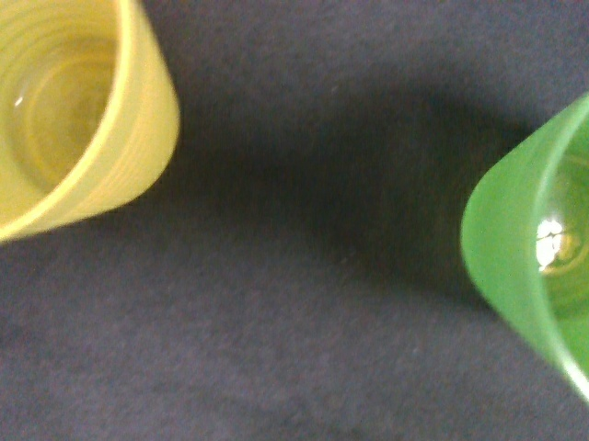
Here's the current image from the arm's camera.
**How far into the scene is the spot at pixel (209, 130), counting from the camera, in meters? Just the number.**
0.18

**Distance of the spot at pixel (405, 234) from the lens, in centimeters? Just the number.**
18

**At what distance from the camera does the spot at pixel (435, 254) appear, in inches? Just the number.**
7

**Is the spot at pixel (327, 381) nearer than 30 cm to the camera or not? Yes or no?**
Yes

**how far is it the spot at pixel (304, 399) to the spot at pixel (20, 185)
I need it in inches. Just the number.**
4

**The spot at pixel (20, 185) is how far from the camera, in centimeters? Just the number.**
18

